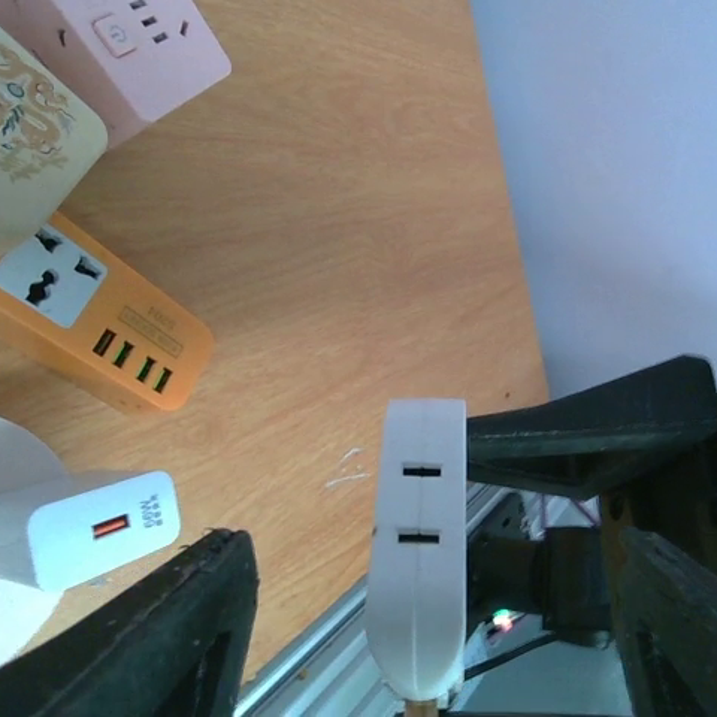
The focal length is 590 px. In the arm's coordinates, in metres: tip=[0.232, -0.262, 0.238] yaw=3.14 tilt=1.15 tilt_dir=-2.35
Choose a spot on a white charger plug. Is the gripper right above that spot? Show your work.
White charger plug: at (54, 534)
Where the gripper would land: (391, 558)
Offset right in the image ≈ 0.011 m (measured parallel to the ground, though from here the point appears left of the landing spot)
Offset up in the image ≈ -0.001 m
Image right, in the arm's axes = (cos(yaw), sin(yaw)) = (cos(3.14), sin(3.14)) = (-1.000, 0.002)
Image up, in the arm's axes = (-sin(yaw), cos(yaw)) = (-0.002, -1.000)
Move = offset right · image right + offset up · image up = 0.011 · (-1.000, 0.002) + (-0.001) · (-0.002, -1.000) = (-0.011, 0.001) m
Goal = tip + move = (0.232, -0.262) + (-0.011, 0.001) = (0.221, -0.261) m
Length of the move = √((-0.011)² + 0.001²) = 0.011 m
Lined up (within 0.02 m)? 0.011 < 0.02, so yes
